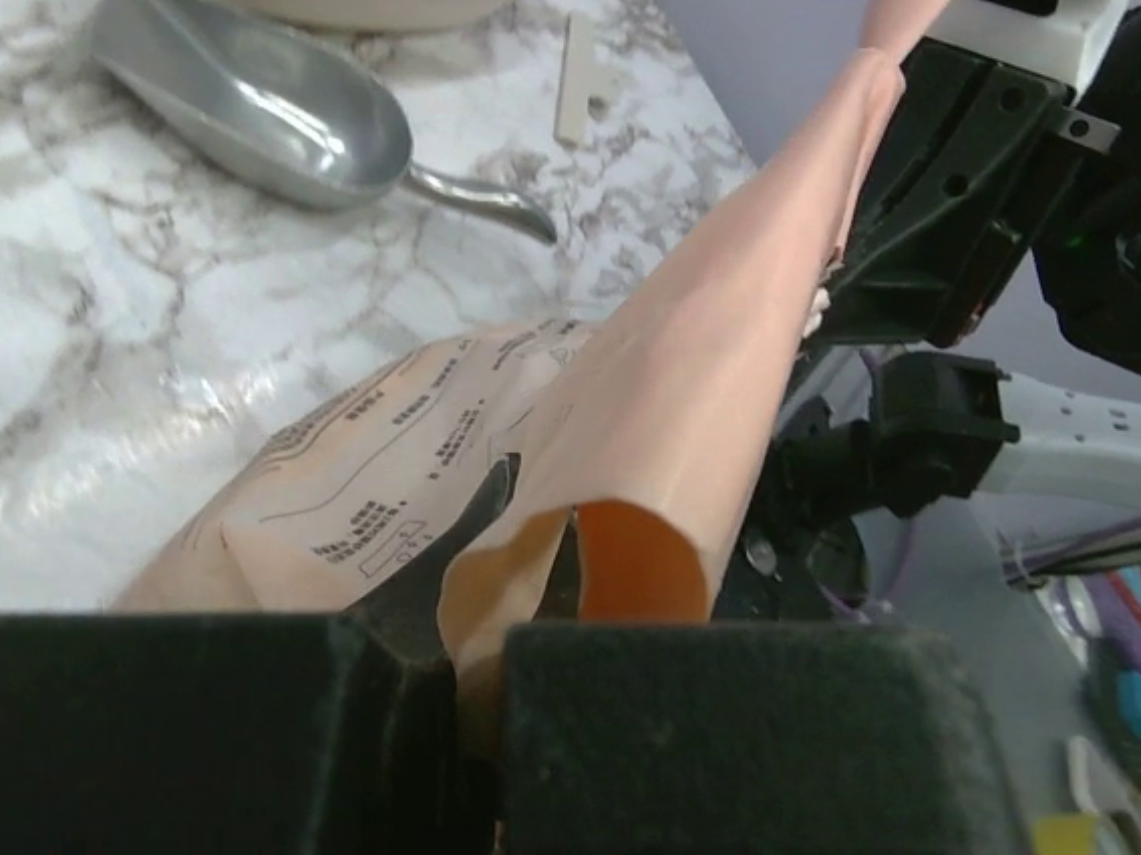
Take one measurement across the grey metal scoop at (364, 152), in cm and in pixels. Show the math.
Physical span ~ 24.3 cm
Opposite edges: (94, 17), (546, 243)
Span in the image = sqrt((546 - 94)**2 + (243 - 17)**2) = 505 px
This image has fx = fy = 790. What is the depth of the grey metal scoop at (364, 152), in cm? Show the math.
Distance = focal length * physical span / span in the image = 790 * 24.3 / 505 = 38.0 cm
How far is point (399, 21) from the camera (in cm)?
44.2
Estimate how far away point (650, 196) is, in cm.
59.9
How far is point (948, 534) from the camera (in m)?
0.723
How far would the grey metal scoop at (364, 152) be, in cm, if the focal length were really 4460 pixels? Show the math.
Distance = focal length * physical span / span in the image = 4460 * 24.3 / 505 = 214.6 cm
